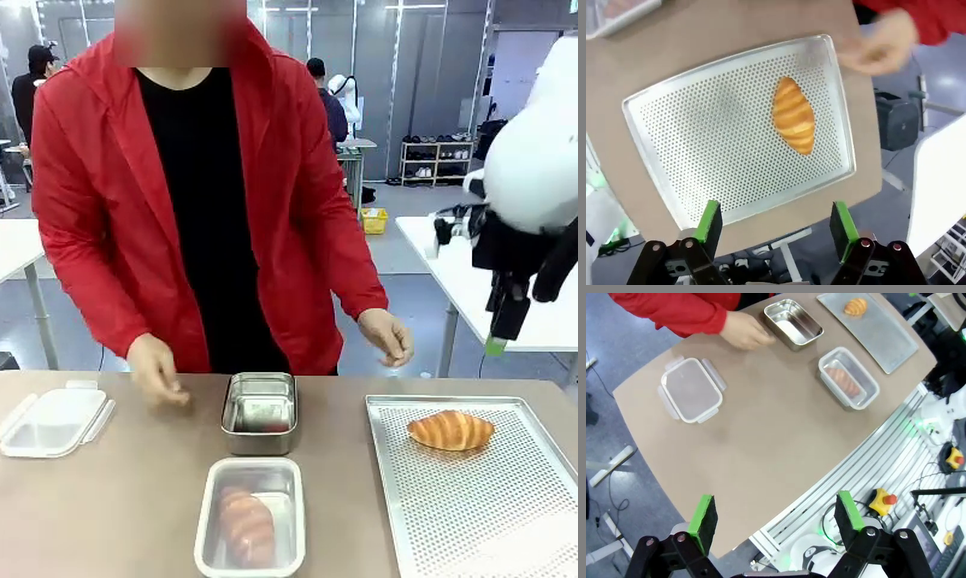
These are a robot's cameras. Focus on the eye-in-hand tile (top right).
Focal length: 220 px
Give me a length estimate for the golden croissant at (795,115).

12.5 cm

Grasp planning: width of the golden croissant at (795,115)?

7.2 cm

From where this photo was taken, how far away is the golden croissant at (795,115)?

35.6 cm

